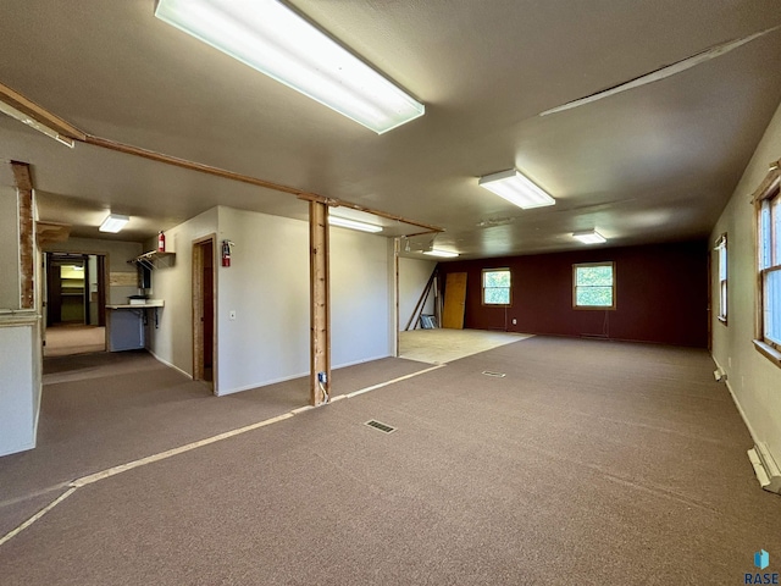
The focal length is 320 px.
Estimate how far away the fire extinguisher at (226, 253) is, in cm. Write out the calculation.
Endpoints: (226, 239), (226, 267)
True size ≈ 35.3 cm
Size in pixels = 267 - 239 = 28 px
Distance = focal length × true size / size in pixels = 320 × 35.3 / 28 = 403.4 cm
